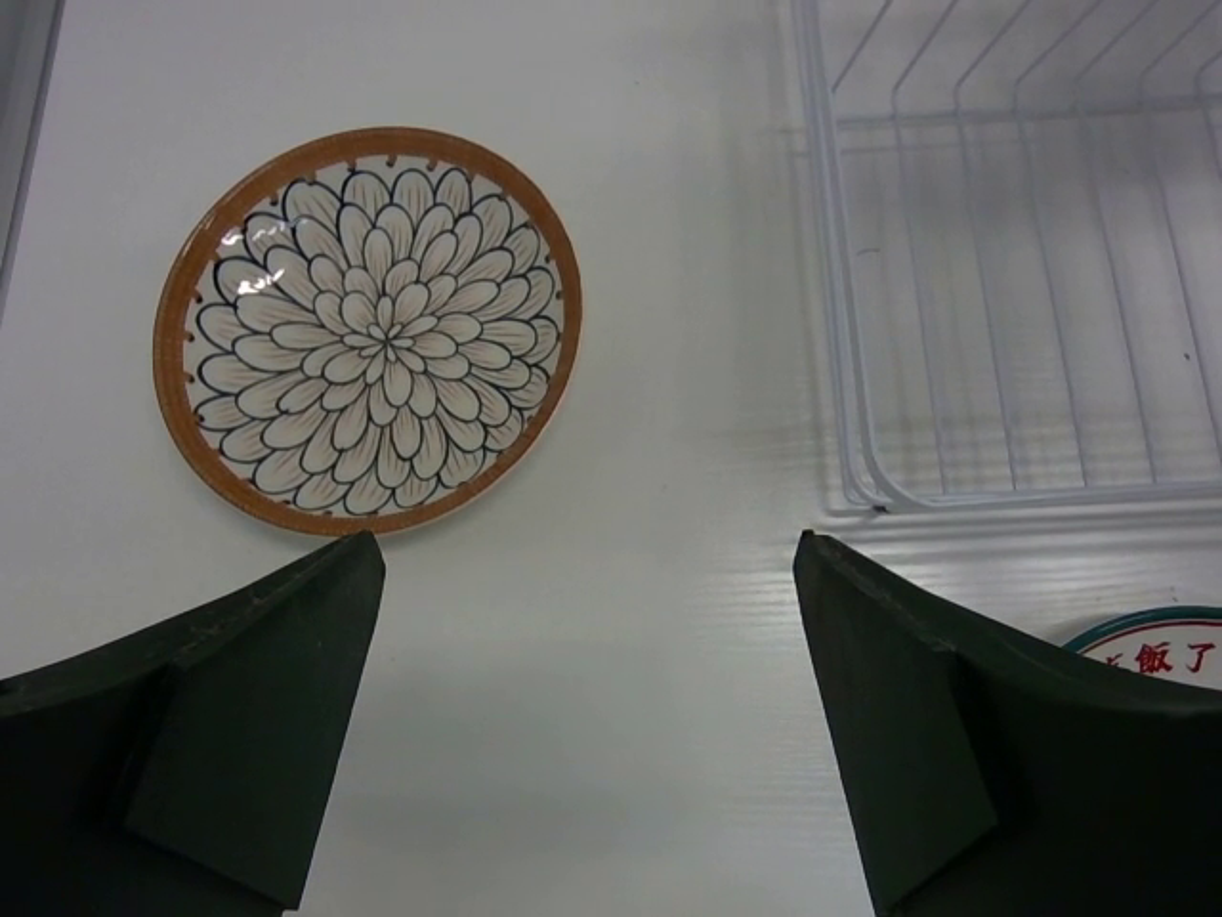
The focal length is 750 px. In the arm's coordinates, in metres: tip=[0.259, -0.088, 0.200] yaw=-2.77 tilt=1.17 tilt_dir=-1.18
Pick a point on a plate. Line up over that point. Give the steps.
Plate: at (367, 335)
Spot straight below the gripper: (615, 628)
Offset right in the image ≈ -0.122 m
Offset up in the image ≈ 0.143 m
Image right, in the arm's axes = (cos(yaw), sin(yaw)) = (cos(-2.77), sin(-2.77)) = (-0.932, -0.363)
Image up, in the arm's axes = (-sin(yaw), cos(yaw)) = (0.363, -0.932)
Move = offset right * image right + offset up * image up = -0.122 * (-0.932, -0.363) + 0.143 * (0.363, -0.932) = (0.166, -0.089) m
New position = tip + move = (0.259, -0.088) + (0.166, -0.089) = (0.425, -0.177) m
Distance to move = sqrt(0.166^2 + (-0.089)^2) = 0.188 m
Lined up before the move (within 0.02 m)? 0.188 >= 0.02, so no
